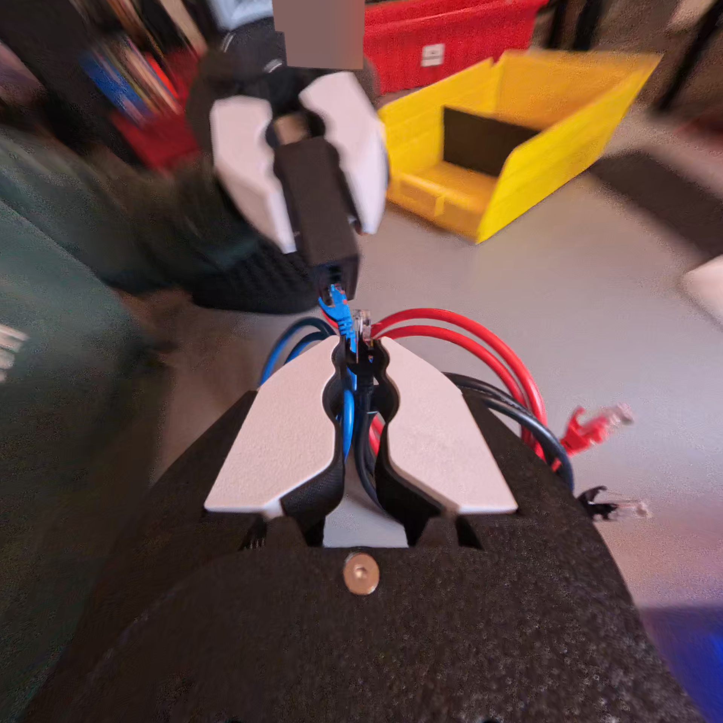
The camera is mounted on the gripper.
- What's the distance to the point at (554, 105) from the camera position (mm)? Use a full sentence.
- From where the picture was taken, the point at (554, 105) is about 451 mm away.
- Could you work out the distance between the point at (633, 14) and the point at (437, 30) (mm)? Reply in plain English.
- Straight-line distance, the point at (633, 14) to the point at (437, 30): 5500 mm.
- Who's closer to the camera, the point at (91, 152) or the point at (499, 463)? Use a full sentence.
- Between the point at (91, 152) and the point at (499, 463), the lens is nearest to the point at (499, 463).
